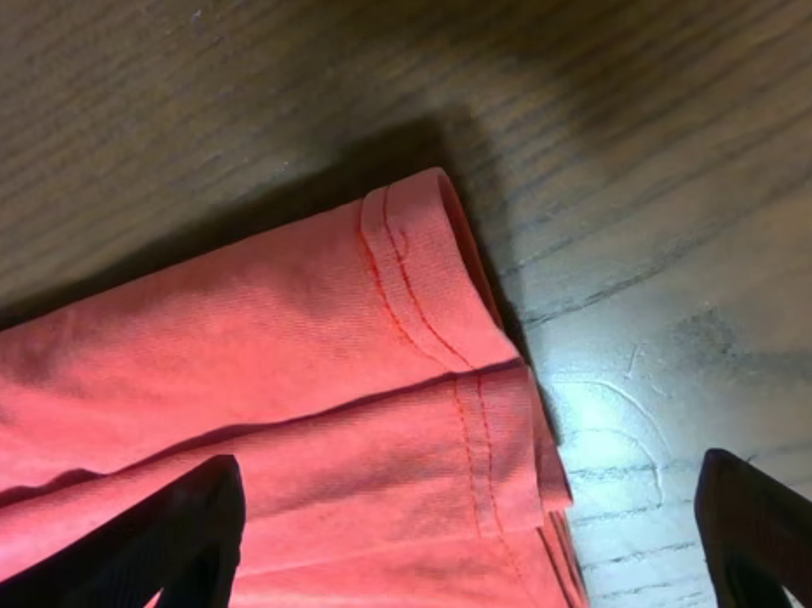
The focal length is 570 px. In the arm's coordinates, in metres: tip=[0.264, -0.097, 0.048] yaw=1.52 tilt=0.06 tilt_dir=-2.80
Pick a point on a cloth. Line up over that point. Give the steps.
Cloth: at (305, 354)
Spot straight below the gripper: (470, 361)
Error right in the image ≈ -0.040 m
Error up in the image ≈ 0.003 m
Image right, in the arm's axes = (cos(yaw), sin(yaw)) = (cos(1.52), sin(1.52)) = (0.051, 0.999)
Image up, in the arm's axes = (-sin(yaw), cos(yaw)) = (-0.999, 0.051)
Move = error right * image right + error up * image up = -0.040 * (0.051, 0.999) + 0.003 * (-0.999, 0.051) = (-0.005, -0.040) m
Goal = tip + move = (0.264, -0.097) + (-0.005, -0.040) = (0.259, -0.137) m
Distance to move = sqrt((-0.005)^2 + (-0.040)^2) = 0.040 m
Already lined up (within 0.02 m)? 0.040 >= 0.02, so no
